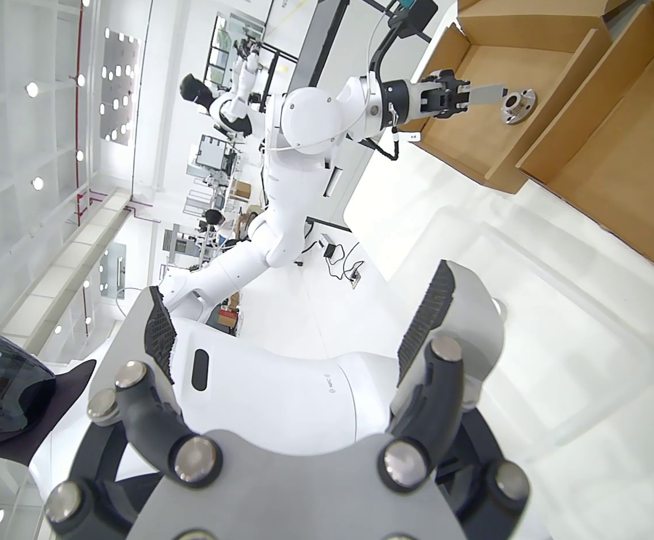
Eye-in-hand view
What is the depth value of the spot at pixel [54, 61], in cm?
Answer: Estimated at 297.7 cm.
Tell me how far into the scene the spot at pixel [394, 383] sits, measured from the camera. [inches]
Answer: Looks like 20.4 in.
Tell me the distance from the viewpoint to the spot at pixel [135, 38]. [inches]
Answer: Looks like 136.9 in.
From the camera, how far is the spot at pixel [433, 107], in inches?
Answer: The spot at pixel [433, 107] sits about 14.4 in away.
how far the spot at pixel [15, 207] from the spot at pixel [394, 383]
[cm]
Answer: Roughly 500.8 cm in a straight line.
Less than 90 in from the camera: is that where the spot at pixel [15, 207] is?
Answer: No.
